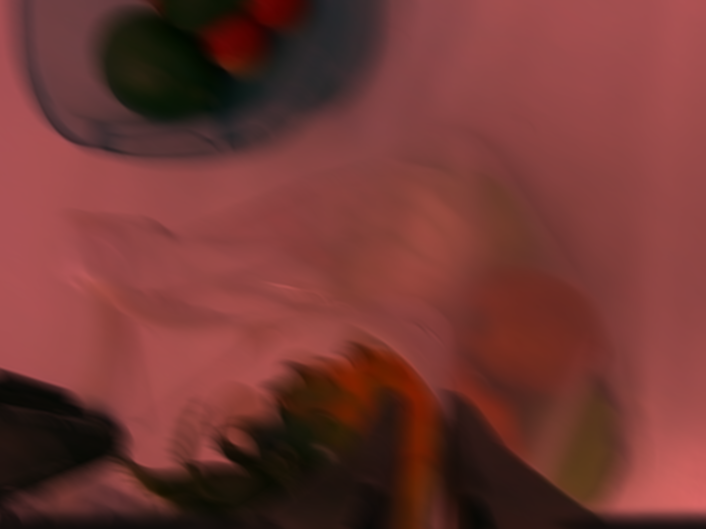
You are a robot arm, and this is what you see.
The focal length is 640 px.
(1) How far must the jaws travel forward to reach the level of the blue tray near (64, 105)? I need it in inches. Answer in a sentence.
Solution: The axial distance from the jaws to the blue tray near (64, 105) is 11.3 inches.
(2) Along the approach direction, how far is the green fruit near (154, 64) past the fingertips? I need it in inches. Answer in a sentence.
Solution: The approach depth from the fingertips to the green fruit near (154, 64) is about 11.6 inches.
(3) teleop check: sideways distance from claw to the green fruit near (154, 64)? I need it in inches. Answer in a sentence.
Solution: Laterally, the green fruit near (154, 64) lies away from the gripper tips by 6.6 inches to the left.
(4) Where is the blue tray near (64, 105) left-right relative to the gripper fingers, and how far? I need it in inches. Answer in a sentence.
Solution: In the left-right direction, the blue tray near (64, 105) is displaced from the claw by 9.1 inches to the left.
